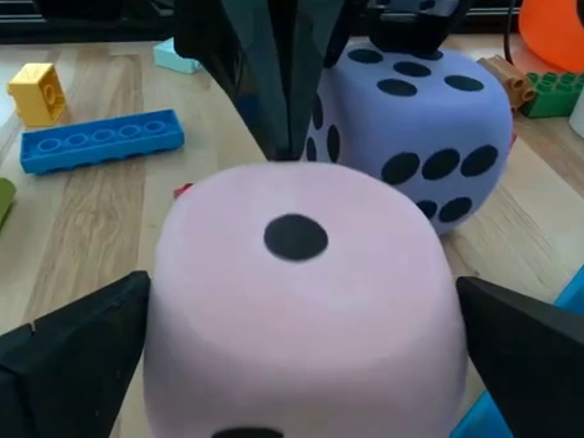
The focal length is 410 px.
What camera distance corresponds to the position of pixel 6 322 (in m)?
0.17

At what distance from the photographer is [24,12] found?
0.39 metres

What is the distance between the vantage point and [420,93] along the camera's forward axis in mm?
171

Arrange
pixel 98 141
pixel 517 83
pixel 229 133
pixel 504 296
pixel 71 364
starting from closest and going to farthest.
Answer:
pixel 71 364, pixel 504 296, pixel 98 141, pixel 229 133, pixel 517 83

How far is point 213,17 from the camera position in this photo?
15.6 cm

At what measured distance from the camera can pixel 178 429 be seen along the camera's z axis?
0.296 ft

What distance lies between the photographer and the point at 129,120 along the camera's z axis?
268 mm

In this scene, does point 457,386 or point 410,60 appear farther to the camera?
point 410,60

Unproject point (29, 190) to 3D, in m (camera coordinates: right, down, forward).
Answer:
(-0.152, -0.017, 0.231)

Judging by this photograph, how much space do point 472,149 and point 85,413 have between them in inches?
6.58

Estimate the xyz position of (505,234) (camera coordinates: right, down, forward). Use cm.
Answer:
(11.7, 0.9, 23.4)

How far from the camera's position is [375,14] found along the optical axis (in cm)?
20.1

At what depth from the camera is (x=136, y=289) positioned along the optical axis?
95mm

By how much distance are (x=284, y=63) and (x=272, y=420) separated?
0.369ft

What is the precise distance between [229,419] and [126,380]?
26 mm

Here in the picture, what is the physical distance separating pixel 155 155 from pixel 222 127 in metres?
0.05

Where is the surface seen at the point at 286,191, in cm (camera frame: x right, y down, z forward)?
(-0.2, -0.7, 11.2)

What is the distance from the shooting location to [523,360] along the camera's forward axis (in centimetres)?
8.5

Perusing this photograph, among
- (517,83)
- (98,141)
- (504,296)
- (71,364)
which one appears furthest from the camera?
(517,83)

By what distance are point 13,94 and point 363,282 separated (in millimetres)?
280

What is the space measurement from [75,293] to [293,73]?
0.14 metres

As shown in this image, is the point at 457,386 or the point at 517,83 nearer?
the point at 457,386

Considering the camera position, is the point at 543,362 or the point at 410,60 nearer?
the point at 543,362
